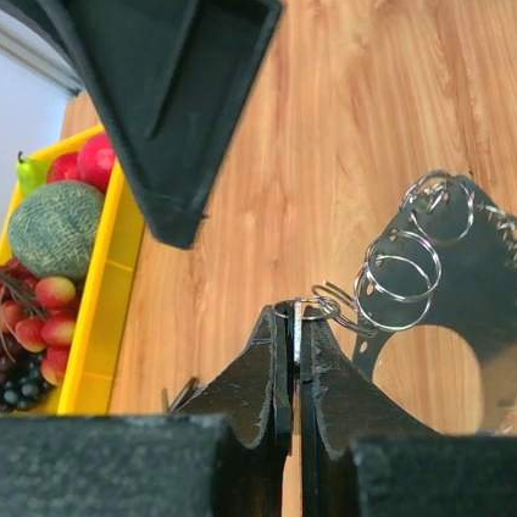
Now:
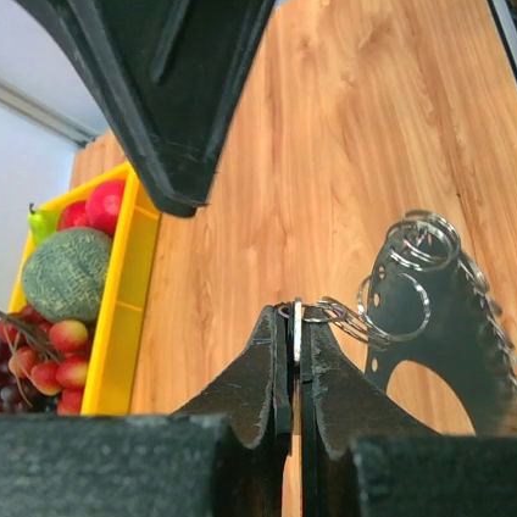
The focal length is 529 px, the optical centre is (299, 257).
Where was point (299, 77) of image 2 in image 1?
[309, 36]
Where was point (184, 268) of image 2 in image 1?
hidden
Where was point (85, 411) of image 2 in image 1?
[71, 371]
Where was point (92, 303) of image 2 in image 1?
[81, 260]
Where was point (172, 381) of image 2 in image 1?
[161, 344]
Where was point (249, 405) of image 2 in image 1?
on the gripper
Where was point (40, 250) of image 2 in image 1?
[28, 202]
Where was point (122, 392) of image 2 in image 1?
[109, 352]
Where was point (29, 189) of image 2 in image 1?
[19, 137]
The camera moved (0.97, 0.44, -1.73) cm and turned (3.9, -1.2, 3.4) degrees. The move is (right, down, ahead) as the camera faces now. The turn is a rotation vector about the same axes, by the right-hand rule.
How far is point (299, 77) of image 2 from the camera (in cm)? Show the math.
In image 1: (309, 36)
Lens distortion: small
Corrected for the turn = (309, 36) rotated by (-3.9, 1.2, -3.4) degrees = (308, 77)
Parallax in x = 308 - 299 = 9 px, too small to triangulate
Estimated depth ~ 61.5 cm
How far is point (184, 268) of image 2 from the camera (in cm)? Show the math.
In image 1: hidden, so can't triangulate
Estimated depth ~ 62.2 cm
